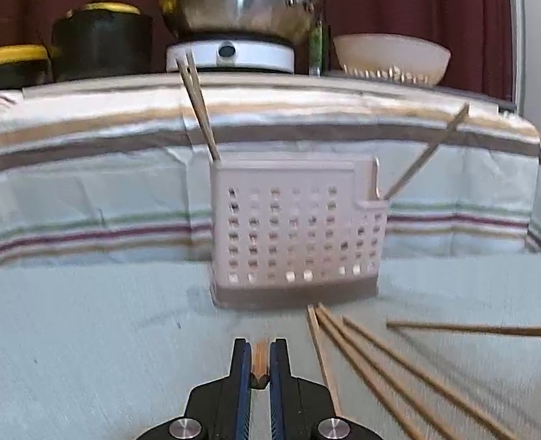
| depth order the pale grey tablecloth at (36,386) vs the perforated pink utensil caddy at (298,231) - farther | the perforated pink utensil caddy |
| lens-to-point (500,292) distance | 43.7 centimeters |
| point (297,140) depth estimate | 57.0 centimeters |
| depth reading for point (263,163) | 35.9 centimeters |
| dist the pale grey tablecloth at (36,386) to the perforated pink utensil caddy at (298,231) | 27.6 centimeters |
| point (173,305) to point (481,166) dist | 54.5 centimeters |
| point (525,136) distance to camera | 60.3 centimeters |
